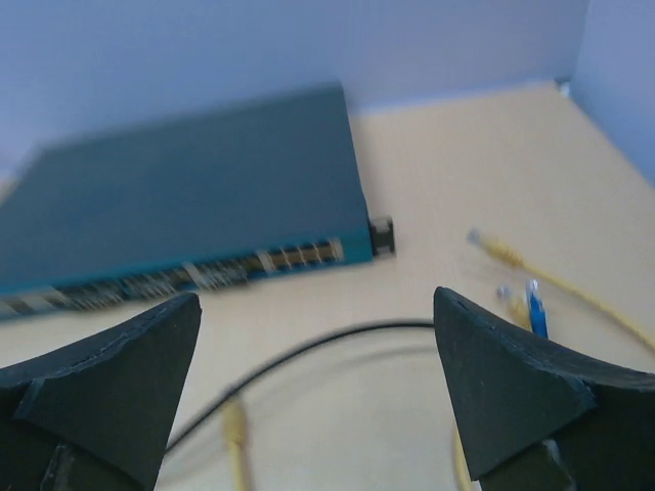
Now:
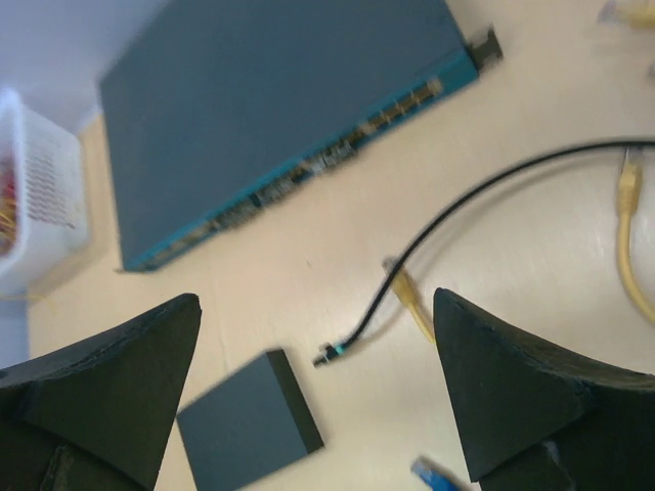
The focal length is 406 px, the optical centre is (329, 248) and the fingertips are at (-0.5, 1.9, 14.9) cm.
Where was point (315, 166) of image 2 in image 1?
[202, 277]
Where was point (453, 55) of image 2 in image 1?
[358, 228]
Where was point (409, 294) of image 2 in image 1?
[240, 431]
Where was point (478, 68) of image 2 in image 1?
[374, 253]
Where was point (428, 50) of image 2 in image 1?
[340, 219]
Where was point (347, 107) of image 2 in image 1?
[255, 235]
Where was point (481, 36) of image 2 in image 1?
[382, 224]
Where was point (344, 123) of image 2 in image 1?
[245, 245]
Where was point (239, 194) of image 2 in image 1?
[111, 272]
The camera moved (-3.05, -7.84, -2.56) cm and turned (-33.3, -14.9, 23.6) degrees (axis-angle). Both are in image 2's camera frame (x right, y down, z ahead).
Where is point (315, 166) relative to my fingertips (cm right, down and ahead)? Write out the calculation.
In image 1: (202, 277)
Lens distortion: small
Without the rotation = (202, 277) rotated by (33.3, 14.9, -23.6) degrees = (276, 64)
Parallax in y = 64 - 166 = -102 px
Pixels from centre = 64 - 248 = -184 px
Depth = (focal length * move down - pixels from centre * move ahead) / parallax = (406 * (-7.84) - (-184) * (-2.56)) / (-102) = (-3183.04 - 471.04) / (-102) = -3654.08 / (-102) = 35.8 cm
Right of the camera = (x - centre x) * depth / focal length = (315 - 329) * 35.8 / 406 = -1.2 cm
Down from the camera = (y - centre y) * depth / focal length = (166 - 248) * 35.8 / 406 = -7.2 cm
From the fingertips = (right, down, depth) - fingertips = (-1.2, -7.2, 35.8) - (-0.5, 1.9, 14.9) = (-0.7, -9.1, 20.9) cm
If I closed now, would that point be between the fingertips? no
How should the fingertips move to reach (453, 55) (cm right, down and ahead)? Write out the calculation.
In image 1: (358, 228)
Lens distortion: small
Without the rotation = (358, 228) rotated by (33.3, 14.9, -23.6) degrees = (416, -93)
Parallax in y = -93 - 55 = -148 px
Pixels from centre = -93 - 248 = -341 px
Depth = (focal length * move down - pixels from centre * move ahead) / parallax = (406 * (-7.84) - (-341) * (-2.56)) / (-148) = (-3183.04 - 872.96) / (-148) = -4056 / (-148) = 27.4 cm
Right of the camera ~ 8.5 cm
Down from the camera ~ -13.2 cm
From the fingertips = (right, down, depth) - fingertips = (8.5, -13.2, 27.4) - (-0.5, 1.9, 14.9) = (9.0, -15.1, 12.5) cm
If I closed now, would that point be between the fingertips? no
